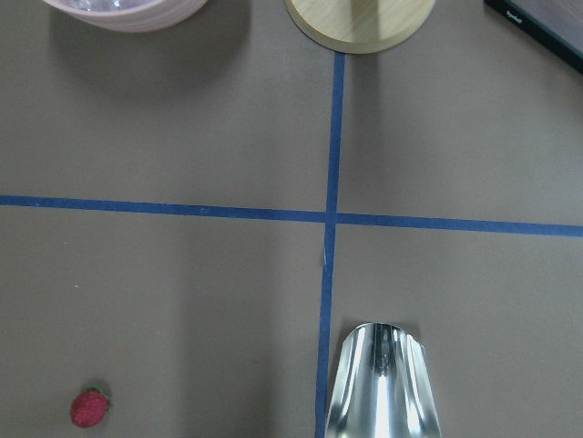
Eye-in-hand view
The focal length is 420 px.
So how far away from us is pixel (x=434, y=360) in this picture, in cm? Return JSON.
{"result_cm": 38.2}
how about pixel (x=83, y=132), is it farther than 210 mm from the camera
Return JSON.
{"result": true}
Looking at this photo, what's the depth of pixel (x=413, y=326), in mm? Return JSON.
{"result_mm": 384}
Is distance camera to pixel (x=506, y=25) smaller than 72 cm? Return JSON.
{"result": true}
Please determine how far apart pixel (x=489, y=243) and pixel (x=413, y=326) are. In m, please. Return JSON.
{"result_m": 0.103}
